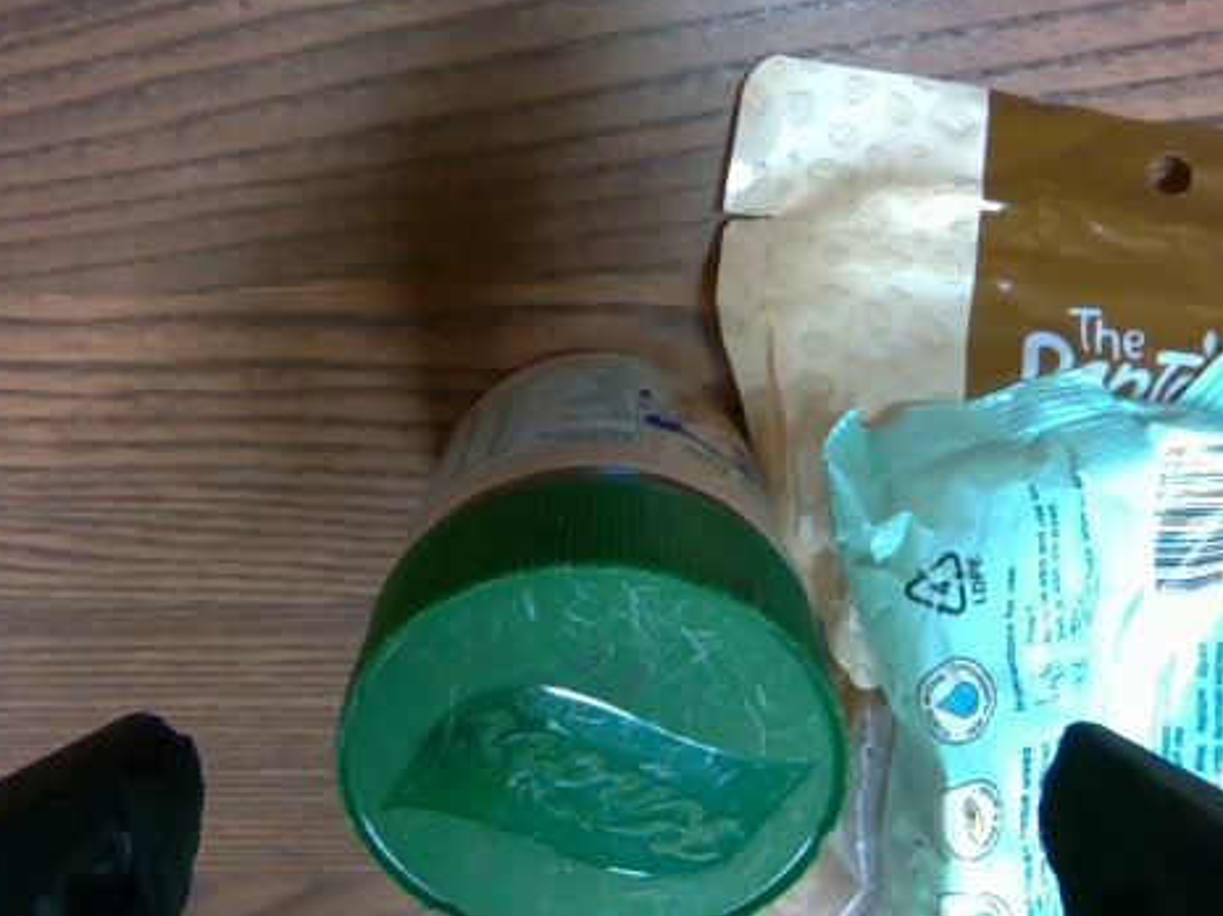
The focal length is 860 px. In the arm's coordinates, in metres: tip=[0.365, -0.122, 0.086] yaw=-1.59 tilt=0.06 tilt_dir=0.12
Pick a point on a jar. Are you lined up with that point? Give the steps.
Jar: pixel (587, 748)
Spot straight below the gripper: (592, 717)
Offset right in the image: about -0.001 m
Offset up in the image: about -0.005 m
Image right, in the arm's axes = (cos(yaw), sin(yaw)) = (cos(-1.59), sin(-1.59)) = (-0.019, -1.000)
Image up, in the arm's axes = (-sin(yaw), cos(yaw)) = (1.000, -0.019)
Move = offset right * image right + offset up * image up = -0.001 * (-0.019, -1.000) + (-0.005) * (1.000, -0.019) = (-0.005, 0.001) m
Target = tip + move = (0.365, -0.122) + (-0.005, 0.001) = (0.360, -0.121) m
Length of the move = sqrt((-0.005)^2 + 0.001^2) = 0.005 m
Lined up (within 0.02 m)? 0.005 < 0.02, so yes
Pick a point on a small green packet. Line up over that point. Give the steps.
Small green packet: pixel (1061, 514)
Spot straight below the gripper: (592, 717)
Offset right in the image: about 0.069 m
Offset up in the image: about 0.013 m
Image right, in the arm's axes = (cos(yaw), sin(yaw)) = (cos(-1.59), sin(-1.59)) = (-0.019, -1.000)
Image up, in the arm's axes = (-sin(yaw), cos(yaw)) = (1.000, -0.019)
Move = offset right * image right + offset up * image up = 0.069 * (-0.019, -1.000) + 0.013 * (1.000, -0.019) = (0.012, -0.069) m
Target = tip + move = (0.365, -0.122) + (0.012, -0.069) = (0.377, -0.191) m
Length of the move = sqrt(0.012^2 + (-0.069)^2) = 0.070 m
Lined up before the move (within 0.02 m)? 0.070 >= 0.02, so no
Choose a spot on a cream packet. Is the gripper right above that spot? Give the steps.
Cream packet: pixel (1003, 238)
Spot straight below the gripper: (592, 717)
Offset right in the image: about 0.067 m
Offset up in the image: about 0.048 m
Image right, in the arm's axes = (cos(yaw), sin(yaw)) = (cos(-1.59), sin(-1.59)) = (-0.019, -1.000)
Image up, in the arm's axes = (-sin(yaw), cos(yaw)) = (1.000, -0.019)
Move = offset right * image right + offset up * image up = 0.067 * (-0.019, -1.000) + 0.048 * (1.000, -0.019) = (0.047, -0.068) m
Target = tip + move = (0.365, -0.122) + (0.047, -0.068) = (0.412, -0.190) m
Length of the move = sqrt(0.047^2 + (-0.068)^2) = 0.083 m
Lined up (within 0.02 m)? 0.083 >= 0.02, so no
